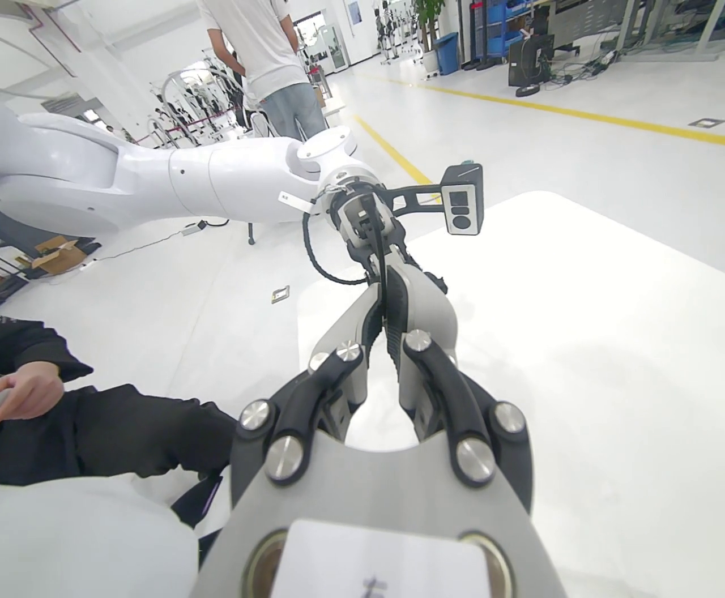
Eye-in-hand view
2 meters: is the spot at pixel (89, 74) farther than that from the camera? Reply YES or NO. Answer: YES.
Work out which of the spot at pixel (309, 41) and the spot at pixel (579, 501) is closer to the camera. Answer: The spot at pixel (579, 501) is in front.
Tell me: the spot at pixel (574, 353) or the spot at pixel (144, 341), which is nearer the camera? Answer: The spot at pixel (574, 353), by the look of it.
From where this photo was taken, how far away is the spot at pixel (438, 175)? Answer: I'd say 2.1 meters.
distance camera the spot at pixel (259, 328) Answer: About 1.5 meters.
